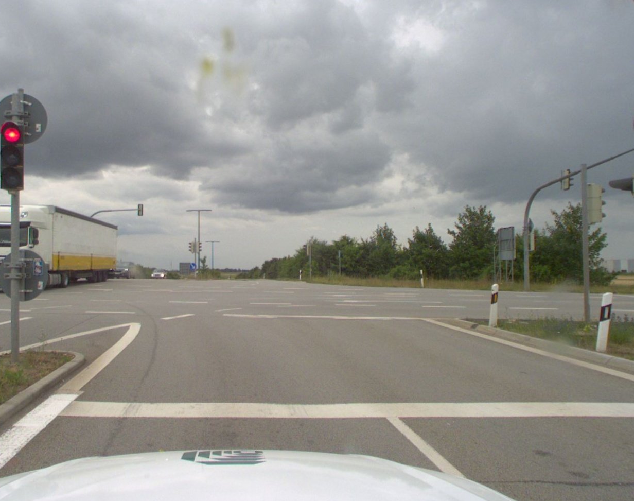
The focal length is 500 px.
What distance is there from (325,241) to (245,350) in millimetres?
43276

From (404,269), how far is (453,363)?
124 ft

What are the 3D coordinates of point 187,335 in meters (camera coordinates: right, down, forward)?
(-2.68, 1.72, 9.83)

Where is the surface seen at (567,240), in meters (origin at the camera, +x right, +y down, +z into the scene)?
(16.69, -0.65, 38.94)

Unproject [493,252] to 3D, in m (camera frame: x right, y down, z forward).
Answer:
(13.30, 0.16, 43.14)

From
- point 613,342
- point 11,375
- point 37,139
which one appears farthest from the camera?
point 613,342

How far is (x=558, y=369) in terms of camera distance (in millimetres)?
7819

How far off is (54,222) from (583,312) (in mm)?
21584

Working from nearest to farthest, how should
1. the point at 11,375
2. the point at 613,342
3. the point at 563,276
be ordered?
the point at 11,375 < the point at 613,342 < the point at 563,276

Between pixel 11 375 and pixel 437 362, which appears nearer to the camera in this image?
pixel 11 375

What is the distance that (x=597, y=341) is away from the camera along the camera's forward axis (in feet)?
31.0

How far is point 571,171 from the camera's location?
2855cm

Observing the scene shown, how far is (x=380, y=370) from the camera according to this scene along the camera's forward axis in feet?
23.9

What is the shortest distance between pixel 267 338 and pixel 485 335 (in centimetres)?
459

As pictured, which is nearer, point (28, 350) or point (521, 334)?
point (28, 350)

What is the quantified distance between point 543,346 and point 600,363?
148cm

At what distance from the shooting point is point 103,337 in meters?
9.11

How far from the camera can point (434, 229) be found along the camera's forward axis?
1877 inches

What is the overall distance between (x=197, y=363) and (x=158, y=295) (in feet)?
44.8

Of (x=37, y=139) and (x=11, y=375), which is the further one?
(x=37, y=139)

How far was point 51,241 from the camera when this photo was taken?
21831 mm

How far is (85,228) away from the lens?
27.1m

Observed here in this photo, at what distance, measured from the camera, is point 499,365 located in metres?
7.96
